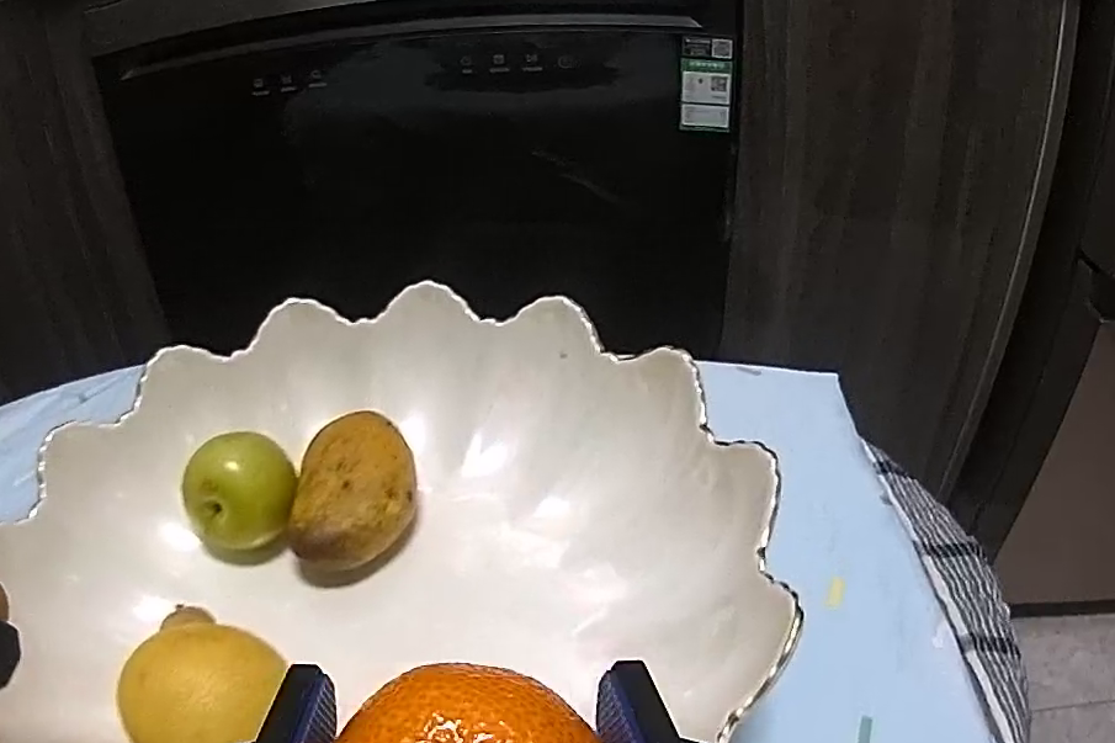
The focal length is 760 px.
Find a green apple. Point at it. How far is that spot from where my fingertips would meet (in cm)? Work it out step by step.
Where the fingertips would meet: pixel (470, 691), depth ≈ 12.9 cm
Green apple: pixel (238, 488), depth ≈ 29.1 cm
Ahead = object depth - fingertip depth = 29.1 - 12.9 = 16.2 cm
Right of the fingertips ≈ -9.0 cm
Down from the fingertips ≈ -3.4 cm
Total distance = sqrt(ahead^2 + right^2 + down^2) = sqrt(16.2^2 + (-9.0)^2 + (-3.4)^2) = 18.8 cm
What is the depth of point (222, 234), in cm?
71.9
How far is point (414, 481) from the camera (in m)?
0.31
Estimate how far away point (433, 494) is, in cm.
33.3
